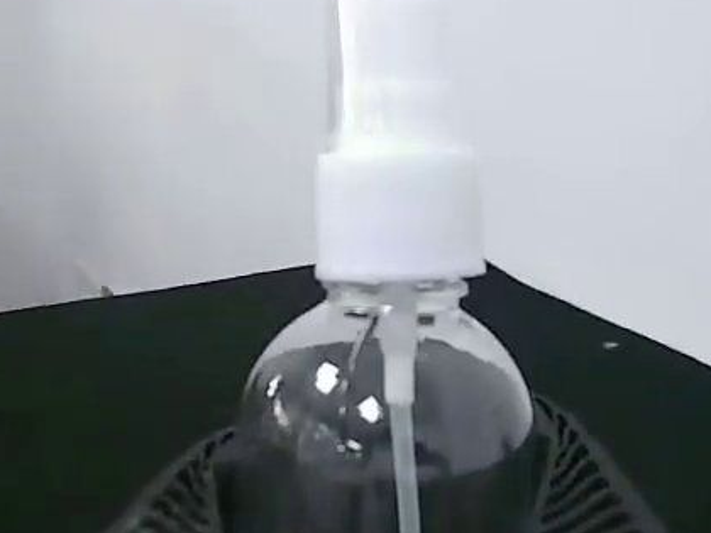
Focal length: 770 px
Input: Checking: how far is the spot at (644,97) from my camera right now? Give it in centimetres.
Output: 43.4
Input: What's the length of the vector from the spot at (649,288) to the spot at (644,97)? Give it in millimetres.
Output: 112
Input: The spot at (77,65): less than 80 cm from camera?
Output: No.
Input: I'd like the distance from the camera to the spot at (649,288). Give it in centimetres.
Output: 45.0
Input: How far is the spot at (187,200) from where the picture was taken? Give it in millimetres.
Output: 911
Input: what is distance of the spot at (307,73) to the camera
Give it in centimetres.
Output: 68.2
